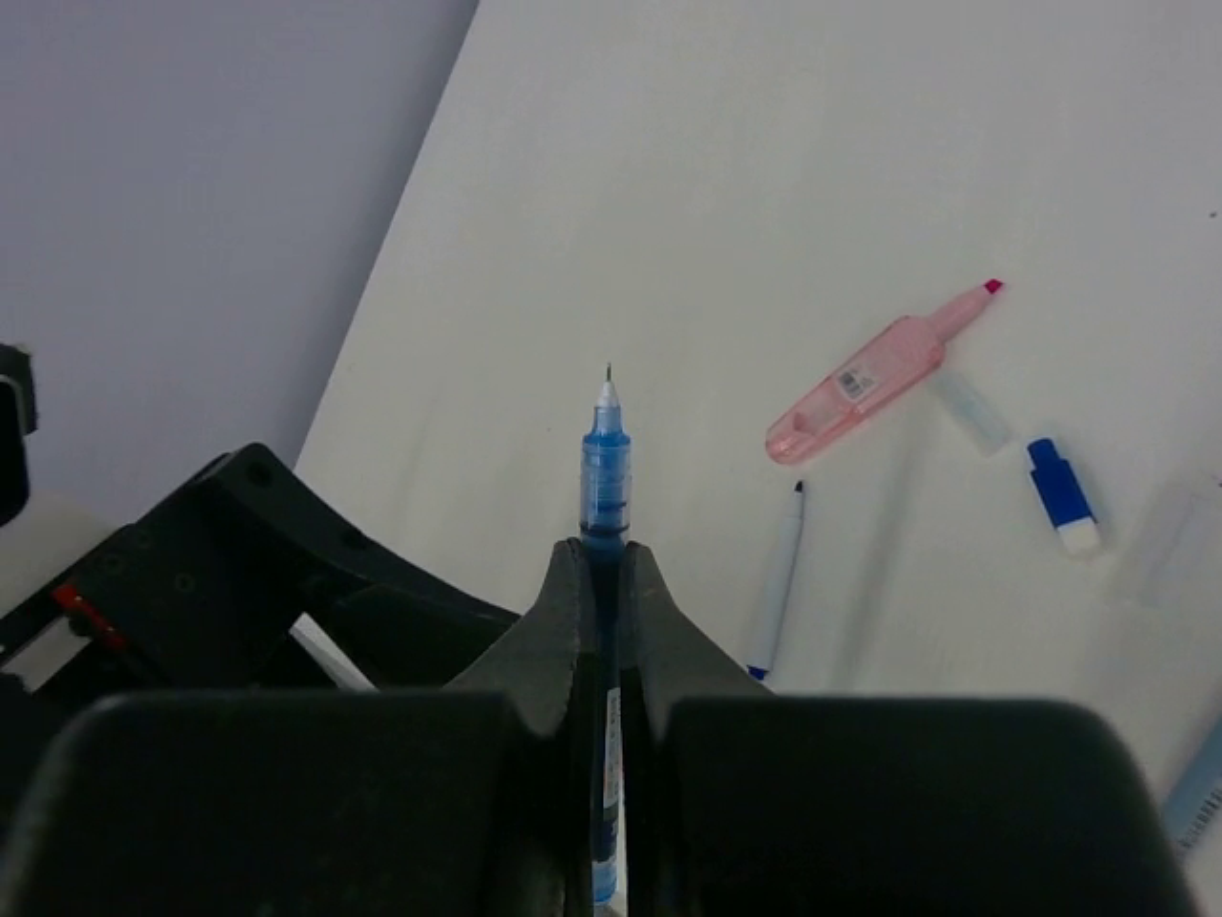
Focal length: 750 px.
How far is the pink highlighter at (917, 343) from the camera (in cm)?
30.5
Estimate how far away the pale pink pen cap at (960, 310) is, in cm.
29.1
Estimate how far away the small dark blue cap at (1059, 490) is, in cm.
27.0
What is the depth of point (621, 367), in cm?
43.0
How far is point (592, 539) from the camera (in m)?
0.142
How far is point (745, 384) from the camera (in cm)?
37.1
